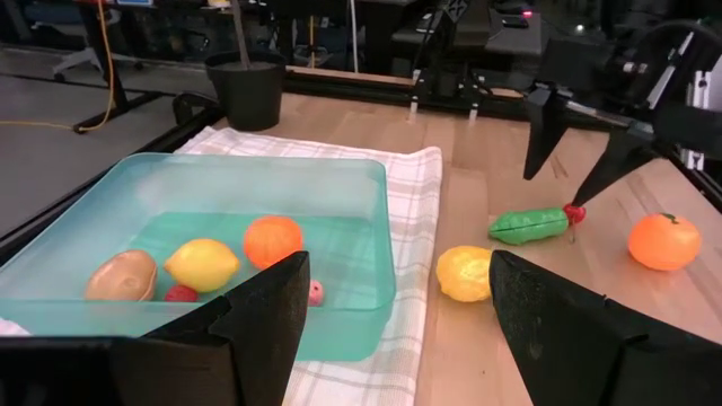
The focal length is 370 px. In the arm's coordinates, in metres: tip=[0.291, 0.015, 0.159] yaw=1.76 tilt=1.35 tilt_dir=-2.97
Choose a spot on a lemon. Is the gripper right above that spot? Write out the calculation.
Lemon: pixel (203, 263)
Where the gripper would land: below the image
Offset right in the image ≈ -0.127 m
Offset up in the image ≈ 0.132 m
Image right, in the arm's axes = (cos(yaw), sin(yaw)) = (cos(1.76), sin(1.76)) = (-0.188, 0.982)
Image up, in the arm's axes = (-sin(yaw), cos(yaw)) = (-0.982, -0.188)
Move = offset right × image right + offset up × image up = -0.127 × (-0.188, 0.982) + 0.132 × (-0.982, -0.188) = (-0.106, -0.150) m
Goal = tip + move = (0.291, 0.015) + (-0.106, -0.150) = (0.185, -0.135) m
Distance to move = √((-0.106)² + (-0.150)²) = 0.184 m
Lined up (within 0.02 m)? 0.184 ≥ 0.02, so no
